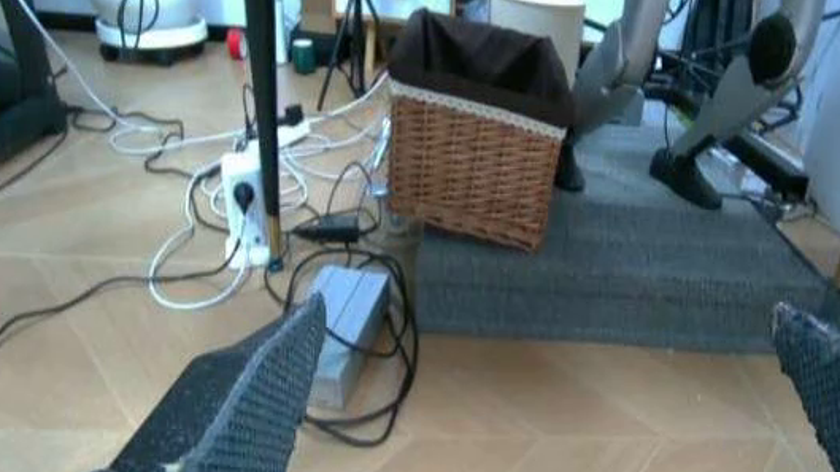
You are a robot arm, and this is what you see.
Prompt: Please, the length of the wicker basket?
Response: ~11.2 in

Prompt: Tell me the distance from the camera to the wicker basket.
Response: ~35.7 in

